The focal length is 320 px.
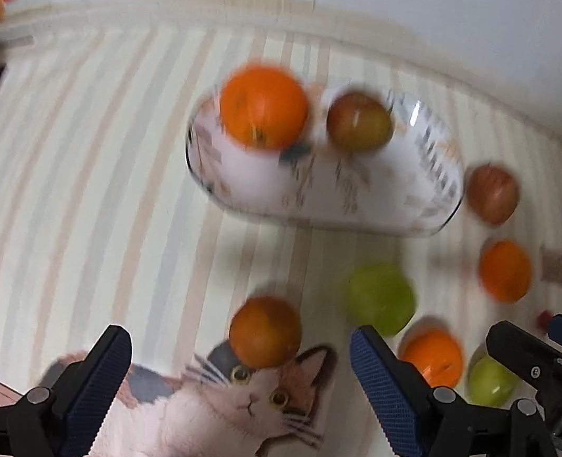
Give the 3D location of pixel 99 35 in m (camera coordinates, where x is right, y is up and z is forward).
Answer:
(-0.239, 0.273, 0.334)

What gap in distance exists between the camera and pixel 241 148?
29.4 cm

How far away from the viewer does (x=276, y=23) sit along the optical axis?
34.1cm

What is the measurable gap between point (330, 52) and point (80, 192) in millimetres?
332

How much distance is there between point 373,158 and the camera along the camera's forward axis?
31.0cm

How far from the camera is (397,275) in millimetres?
240

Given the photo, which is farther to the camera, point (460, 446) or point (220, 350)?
point (220, 350)

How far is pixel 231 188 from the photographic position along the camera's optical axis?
0.274 metres

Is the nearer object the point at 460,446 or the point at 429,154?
the point at 460,446

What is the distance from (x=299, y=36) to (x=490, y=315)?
39.5 centimetres

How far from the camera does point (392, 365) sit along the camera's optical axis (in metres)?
0.088

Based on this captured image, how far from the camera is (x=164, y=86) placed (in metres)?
0.316

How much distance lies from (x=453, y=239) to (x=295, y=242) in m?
0.171

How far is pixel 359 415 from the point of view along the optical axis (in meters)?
0.244

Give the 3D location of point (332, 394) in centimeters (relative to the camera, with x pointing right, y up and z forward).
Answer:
(4.8, -14.1, 24.7)

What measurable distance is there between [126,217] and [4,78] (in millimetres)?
335

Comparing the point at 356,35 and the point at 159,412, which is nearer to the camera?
the point at 159,412

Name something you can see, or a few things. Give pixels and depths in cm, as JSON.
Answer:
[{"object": "oval white plate", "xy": [347, 194], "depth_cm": 29.4}, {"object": "red-green apple", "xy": [359, 121], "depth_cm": 26.0}, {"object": "red apple", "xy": [494, 194], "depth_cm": 26.9}]
